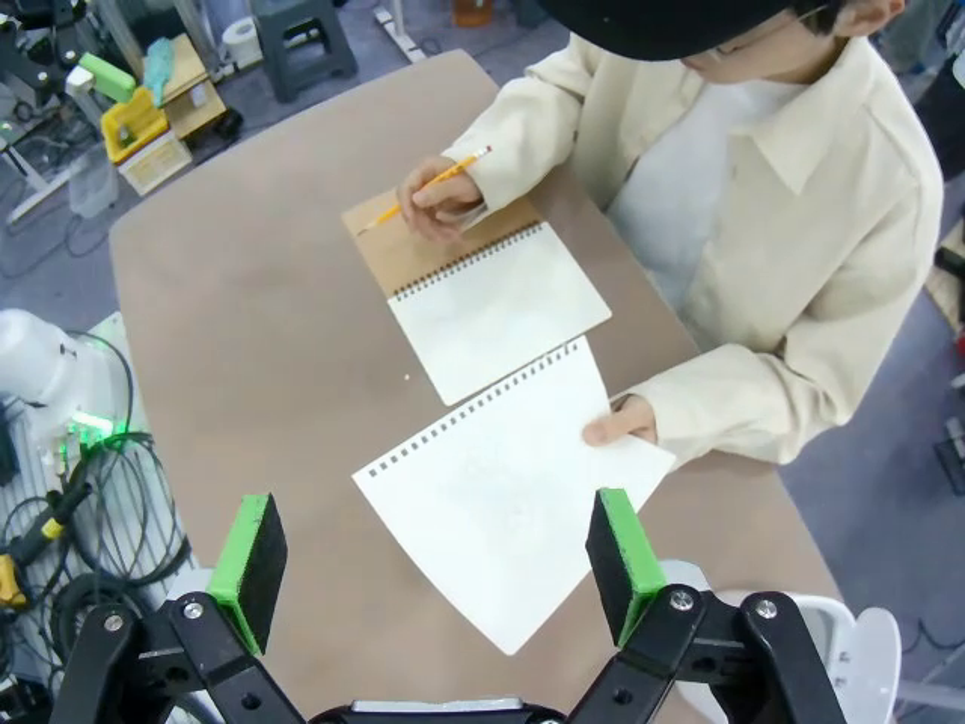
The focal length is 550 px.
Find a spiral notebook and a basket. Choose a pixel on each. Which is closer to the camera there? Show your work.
Spiral notebook: at (484, 302), depth ≈ 59.5 cm
Basket: at (166, 154), depth ≈ 159.5 cm
Depths: 59.5 < 159.5
Closer: spiral notebook
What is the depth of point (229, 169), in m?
0.667
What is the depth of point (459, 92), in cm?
69.8
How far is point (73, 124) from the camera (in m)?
1.804
